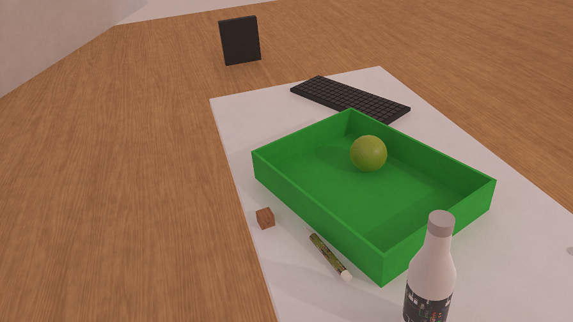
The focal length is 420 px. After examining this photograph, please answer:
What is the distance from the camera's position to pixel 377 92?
127.9cm

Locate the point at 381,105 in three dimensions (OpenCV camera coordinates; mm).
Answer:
(267, -156, 1176)

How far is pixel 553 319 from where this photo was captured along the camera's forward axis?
62.7 centimetres

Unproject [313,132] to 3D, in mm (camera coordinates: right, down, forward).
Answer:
(66, -69, 1013)

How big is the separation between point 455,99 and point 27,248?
2.43 meters

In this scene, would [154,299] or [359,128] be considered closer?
[359,128]

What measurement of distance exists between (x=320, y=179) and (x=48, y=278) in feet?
4.31

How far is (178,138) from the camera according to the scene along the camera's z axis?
247.1 centimetres

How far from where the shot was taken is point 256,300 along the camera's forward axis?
4.908 ft

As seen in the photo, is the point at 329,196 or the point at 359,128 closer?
the point at 329,196

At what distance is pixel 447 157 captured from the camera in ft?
2.81

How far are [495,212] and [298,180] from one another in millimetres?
408

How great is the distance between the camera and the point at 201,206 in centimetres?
194.8

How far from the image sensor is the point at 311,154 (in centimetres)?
102.9

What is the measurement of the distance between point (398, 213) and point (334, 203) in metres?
0.13

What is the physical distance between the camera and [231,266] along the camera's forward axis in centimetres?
163.6

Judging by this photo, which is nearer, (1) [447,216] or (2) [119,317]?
(1) [447,216]
